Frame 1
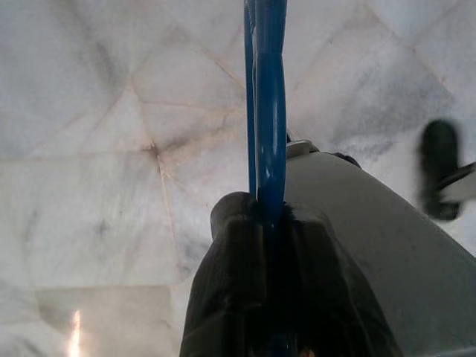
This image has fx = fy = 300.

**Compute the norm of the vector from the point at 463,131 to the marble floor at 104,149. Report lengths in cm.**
Around 73.4 cm.

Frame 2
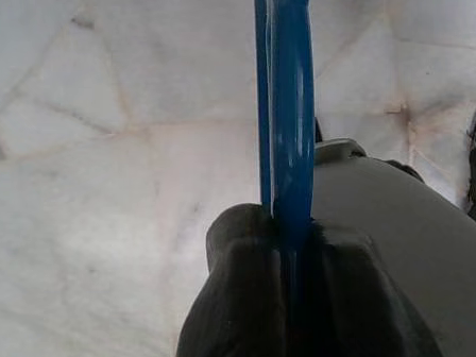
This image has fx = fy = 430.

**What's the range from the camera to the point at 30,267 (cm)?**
Depth: 70.5 cm.

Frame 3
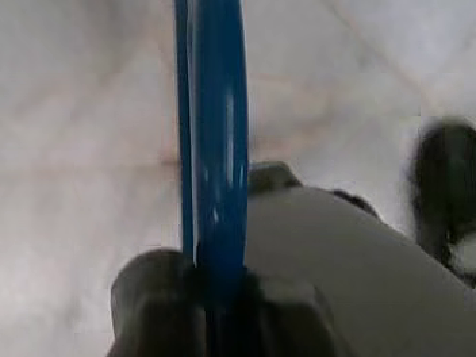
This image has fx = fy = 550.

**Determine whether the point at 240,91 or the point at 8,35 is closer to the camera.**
That's the point at 240,91.

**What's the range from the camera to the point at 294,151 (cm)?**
Somewhere near 60.0 cm.

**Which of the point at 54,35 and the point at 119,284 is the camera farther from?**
Looks like the point at 54,35.

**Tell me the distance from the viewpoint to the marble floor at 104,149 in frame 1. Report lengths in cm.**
Approximately 63.2 cm.

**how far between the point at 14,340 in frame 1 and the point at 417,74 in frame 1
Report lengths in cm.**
My estimate is 120.2 cm.

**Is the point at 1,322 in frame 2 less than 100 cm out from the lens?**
yes

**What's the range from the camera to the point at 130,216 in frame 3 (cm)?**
It's about 59.7 cm away.

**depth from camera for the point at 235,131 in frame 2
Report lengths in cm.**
The depth is 62.1 cm.

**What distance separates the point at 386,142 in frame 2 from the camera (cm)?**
About 60.3 cm.

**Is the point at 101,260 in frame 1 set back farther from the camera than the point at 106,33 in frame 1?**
yes

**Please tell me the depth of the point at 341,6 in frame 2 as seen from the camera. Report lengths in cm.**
56.2 cm from the camera.

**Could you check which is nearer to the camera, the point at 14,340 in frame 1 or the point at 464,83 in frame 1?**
That's the point at 464,83 in frame 1.

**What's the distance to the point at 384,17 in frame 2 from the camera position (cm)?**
Roughly 56.1 cm.

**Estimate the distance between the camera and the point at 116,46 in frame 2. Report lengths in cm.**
It's 61.7 cm away.

